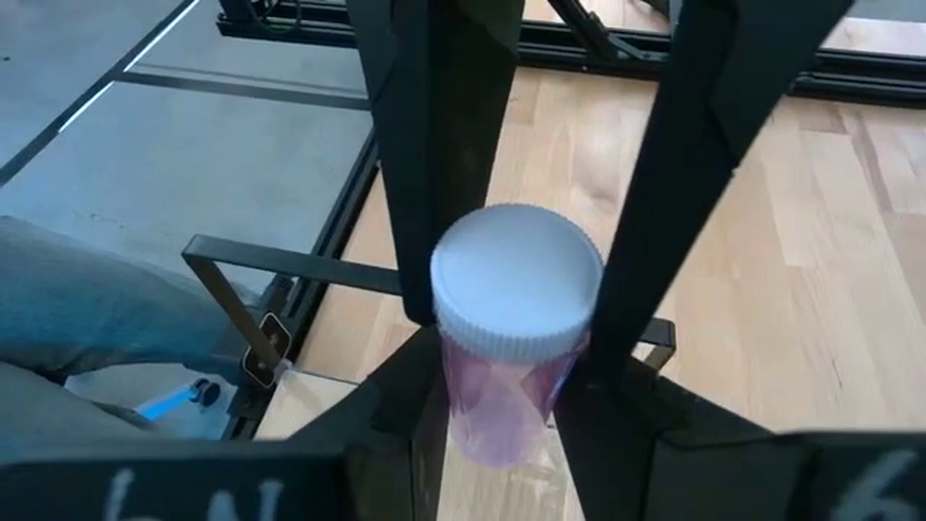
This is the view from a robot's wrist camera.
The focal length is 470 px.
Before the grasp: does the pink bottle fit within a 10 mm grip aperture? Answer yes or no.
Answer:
No
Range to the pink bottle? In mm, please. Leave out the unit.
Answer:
74
